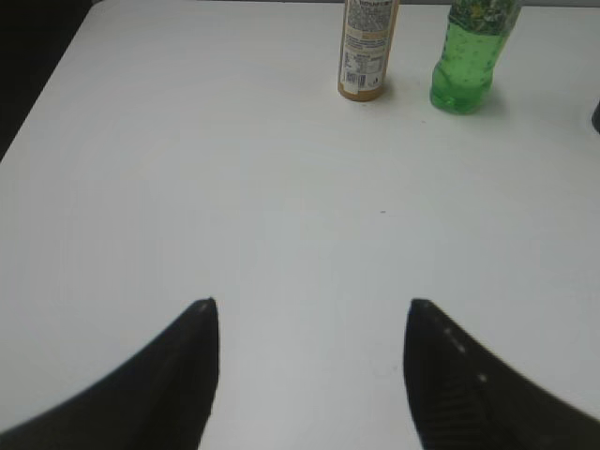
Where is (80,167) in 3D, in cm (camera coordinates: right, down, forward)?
(-21.9, -4.4, 45.7)

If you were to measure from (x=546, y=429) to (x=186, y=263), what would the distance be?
1.150 ft

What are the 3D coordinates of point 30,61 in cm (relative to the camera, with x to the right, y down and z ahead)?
(-34.0, -18.7, 57.9)

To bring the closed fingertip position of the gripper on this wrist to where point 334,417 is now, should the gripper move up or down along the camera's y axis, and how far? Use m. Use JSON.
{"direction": "down", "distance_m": 0.108}

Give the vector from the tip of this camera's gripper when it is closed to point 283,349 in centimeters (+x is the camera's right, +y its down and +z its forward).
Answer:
(-1.7, 7.0, 22.4)

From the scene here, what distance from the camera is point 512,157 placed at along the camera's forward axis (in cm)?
46.5

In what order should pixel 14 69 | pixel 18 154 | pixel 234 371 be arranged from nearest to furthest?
pixel 234 371
pixel 18 154
pixel 14 69

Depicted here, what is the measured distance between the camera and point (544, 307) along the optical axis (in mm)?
365

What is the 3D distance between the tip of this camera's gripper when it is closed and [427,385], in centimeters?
3.2

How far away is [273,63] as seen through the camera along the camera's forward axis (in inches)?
22.17

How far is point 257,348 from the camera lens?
0.34 meters

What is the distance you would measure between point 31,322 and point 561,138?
0.52 metres

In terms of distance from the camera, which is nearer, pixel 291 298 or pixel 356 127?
pixel 291 298

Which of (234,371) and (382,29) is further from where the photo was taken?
(382,29)

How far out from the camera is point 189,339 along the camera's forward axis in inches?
3.71

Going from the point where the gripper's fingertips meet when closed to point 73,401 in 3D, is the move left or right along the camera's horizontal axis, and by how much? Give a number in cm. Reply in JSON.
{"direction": "left", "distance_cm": 3.8}

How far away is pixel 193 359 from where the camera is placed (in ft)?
0.31

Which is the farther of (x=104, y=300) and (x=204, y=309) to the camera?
(x=104, y=300)

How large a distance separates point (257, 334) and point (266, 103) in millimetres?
271

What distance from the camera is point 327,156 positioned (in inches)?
18.36

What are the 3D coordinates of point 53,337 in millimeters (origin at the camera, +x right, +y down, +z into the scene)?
(-187, 95, 349)

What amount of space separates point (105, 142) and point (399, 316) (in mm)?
340

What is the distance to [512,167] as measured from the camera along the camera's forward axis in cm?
45.7

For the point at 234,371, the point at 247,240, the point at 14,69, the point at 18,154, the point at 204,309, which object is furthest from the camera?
the point at 14,69

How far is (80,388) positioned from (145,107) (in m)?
0.30

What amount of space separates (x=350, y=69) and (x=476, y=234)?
0.708ft

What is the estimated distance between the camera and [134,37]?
596 millimetres
